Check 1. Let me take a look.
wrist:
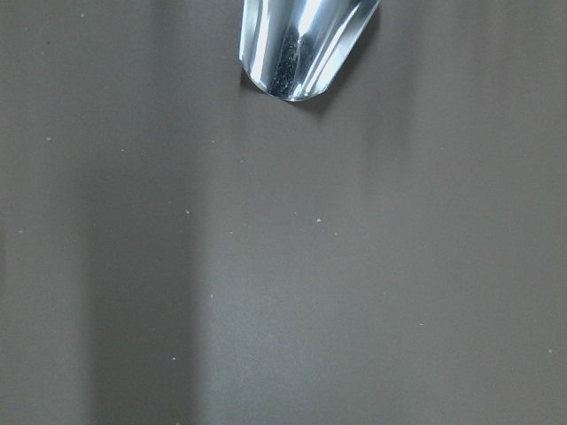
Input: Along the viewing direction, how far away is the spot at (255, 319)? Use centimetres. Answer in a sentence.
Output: From the lens, the spot at (255, 319) is about 33.2 cm away.
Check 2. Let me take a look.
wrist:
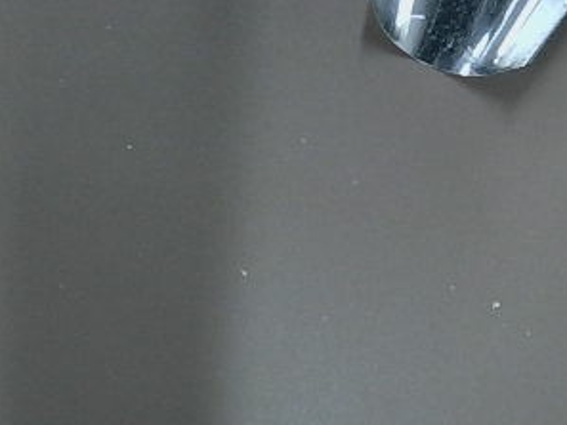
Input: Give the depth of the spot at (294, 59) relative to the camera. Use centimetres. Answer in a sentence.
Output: The spot at (294, 59) lies at roughly 35.5 cm from the camera.
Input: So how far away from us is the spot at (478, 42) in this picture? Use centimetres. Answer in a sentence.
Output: The photo places the spot at (478, 42) at a depth of 33.6 cm.
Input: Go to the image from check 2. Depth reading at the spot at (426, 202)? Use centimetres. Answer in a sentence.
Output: The spot at (426, 202) sits 35.6 cm from the camera.
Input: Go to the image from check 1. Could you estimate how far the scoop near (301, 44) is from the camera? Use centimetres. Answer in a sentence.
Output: The camera sees the scoop near (301, 44) at a depth of 29.5 cm.
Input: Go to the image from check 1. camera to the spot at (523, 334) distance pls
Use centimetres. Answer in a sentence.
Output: Relative to the camera, the spot at (523, 334) sits at a depth of 34.3 cm.
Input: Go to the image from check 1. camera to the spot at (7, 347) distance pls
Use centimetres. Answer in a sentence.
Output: The spot at (7, 347) is at a depth of 32.5 cm.
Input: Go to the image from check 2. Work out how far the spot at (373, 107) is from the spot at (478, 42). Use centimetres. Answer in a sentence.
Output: The spot at (373, 107) and the spot at (478, 42) sit about 5.0 cm from each other.
